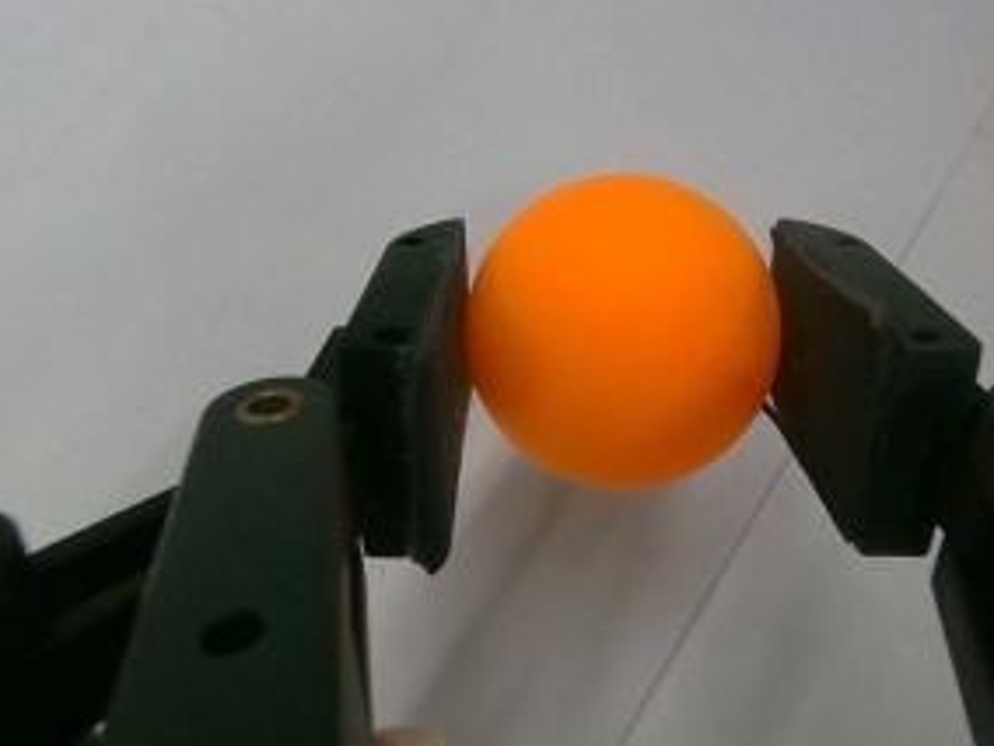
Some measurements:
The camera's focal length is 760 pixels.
Let's figure out how wide the orange ball at pixel (624, 330) is.
A. 7.4 cm
B. 3.9 cm
C. 2.0 cm
D. 1.1 cm
Answer:
B
Give me the range from the camera to the orange ball at pixel (624, 330).
A. 4.9 cm
B. 8.3 cm
Answer:
B
